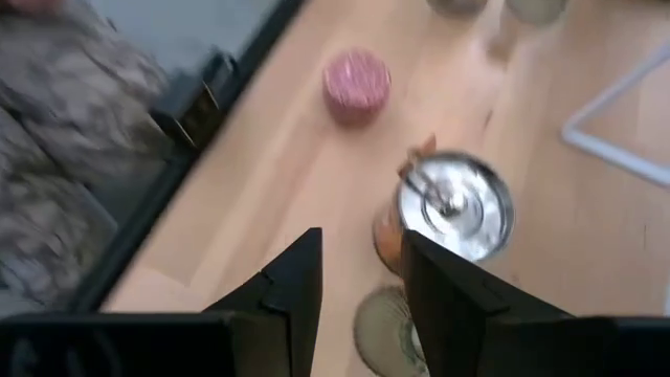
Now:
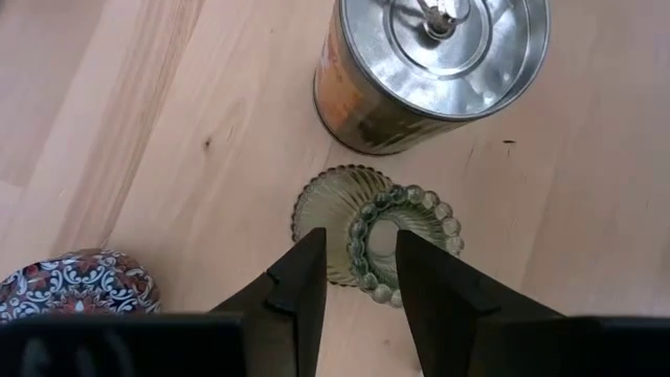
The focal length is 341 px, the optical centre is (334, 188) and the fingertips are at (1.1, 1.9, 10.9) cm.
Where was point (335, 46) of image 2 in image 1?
[392, 217]
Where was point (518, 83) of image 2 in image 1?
[501, 243]
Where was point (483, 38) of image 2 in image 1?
[478, 217]
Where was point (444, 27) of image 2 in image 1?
[455, 210]
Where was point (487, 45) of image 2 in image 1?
[480, 221]
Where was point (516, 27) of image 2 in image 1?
[498, 211]
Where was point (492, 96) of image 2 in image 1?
[486, 250]
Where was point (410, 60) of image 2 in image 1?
[436, 227]
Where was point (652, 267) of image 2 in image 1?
out of view
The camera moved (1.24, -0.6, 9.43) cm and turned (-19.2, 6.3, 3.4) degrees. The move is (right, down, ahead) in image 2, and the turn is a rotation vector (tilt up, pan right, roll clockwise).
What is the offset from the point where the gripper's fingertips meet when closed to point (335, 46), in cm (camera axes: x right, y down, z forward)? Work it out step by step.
Match in image 1: (392, 217)
Lens distortion: small
Without the rotation = (392, 217) rotated by (19.2, -6.3, -3.4) degrees = (353, 99)
Disparity in y = 99 - 46 = 53 px
Pixels from centre = 99 - 188 = -89 px
Depth = (focal length × move down - pixels from centre × move ahead) / disparity = (341 × (-0.6) - (-89) × 9.43) / 53 = (-204.6 - (-839.27)) / 53 = 634.67 / 53 = 12.0 cm
Right of the camera = (x - centre x) × depth / focal length = (335 - 334) × 12.0 / 341 = 0.0 cm
Down from the camera = (y - centre y) × depth / focal length = (46 - 188) × 12.0 / 341 = -5.0 cm
Offset = (right, down, depth) - fingertips = (0.0, -5.0, 12.0) - (1.1, 1.9, 10.9) = (-1.1, -6.9, 1.1) cm
Between the fingers? no
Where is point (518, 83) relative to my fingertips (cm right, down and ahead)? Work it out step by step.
Match in image 1: (501, 243)
Lens distortion: small
Without the rotation = (501, 243) rotated by (19.2, -6.3, -3.4) degrees = (457, 119)
Disparity in x = 457 - 518 = -61 px
Pixels from centre = 457 - 334 = 123 px
Depth = (focal length × move right - pixels from centre × move ahead) / disparity = (341 × 1.24 - 123 × 9.43) / (-61) = (422.84 - 1159.89) / (-61) = -737.05 / (-61) = 12.1 cm
Right of the camera = (x - centre x) × depth / focal length = (518 - 334) × 12.1 / 341 = 6.5 cm
Down from the camera = (y - centre y) × depth / focal length = (83 - 188) × 12.1 / 341 = -3.7 cm
Offset = (right, down, depth) - fingertips = (6.5, -3.7, 12.1) - (1.1, 1.9, 10.9) = (5.4, -5.6, 1.2) cm
Between the fingers? no
